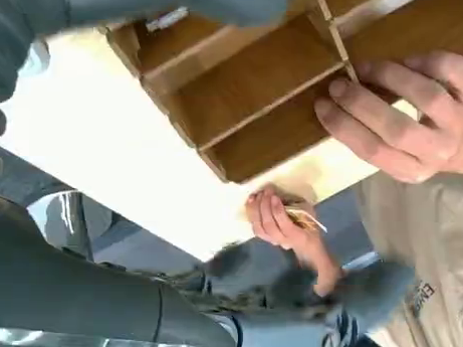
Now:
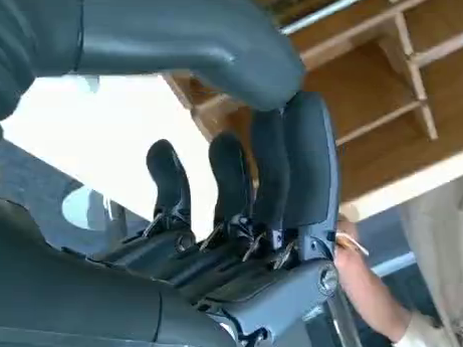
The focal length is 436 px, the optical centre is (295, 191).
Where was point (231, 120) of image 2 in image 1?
[177, 92]
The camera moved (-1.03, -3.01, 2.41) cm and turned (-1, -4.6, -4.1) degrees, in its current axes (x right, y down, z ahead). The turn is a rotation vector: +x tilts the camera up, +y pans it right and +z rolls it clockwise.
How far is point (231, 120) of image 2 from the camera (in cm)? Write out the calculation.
Match in image 1: (177, 92)
Lens distortion: small
Corrected for the turn = (177, 92) rotated by (1, 4.6, 4.1) degrees = (221, 79)
Shift in y = 79 - 120 = -41 px
Pixels from centre = 79 - 191 = -112 px
Depth = (focal length × move down - pixels from centre × move ahead) / shift = (436 × (-3.01) - (-112) × 2.41) / (-41) = (-1312.36 - (-269.92)) / (-41) = -1042.44 / (-41) = 25.4 cm
